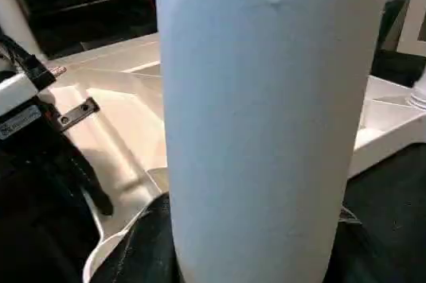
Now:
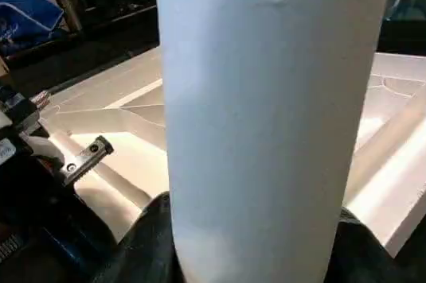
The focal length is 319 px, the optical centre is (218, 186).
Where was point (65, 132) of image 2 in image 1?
hidden
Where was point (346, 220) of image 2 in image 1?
on the gripper
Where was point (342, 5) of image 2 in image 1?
on the gripper
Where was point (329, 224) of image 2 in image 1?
on the gripper
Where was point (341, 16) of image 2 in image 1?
on the gripper
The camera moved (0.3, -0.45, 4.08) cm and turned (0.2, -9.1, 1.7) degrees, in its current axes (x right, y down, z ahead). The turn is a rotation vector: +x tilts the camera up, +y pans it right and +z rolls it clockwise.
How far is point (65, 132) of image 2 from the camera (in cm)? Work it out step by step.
In image 1: hidden, so can't triangulate
Depth ≈ 43.3 cm
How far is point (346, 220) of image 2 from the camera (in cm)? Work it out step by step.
In image 1: it moves with the camera, so can't triangulate
Depth ≈ 7.7 cm
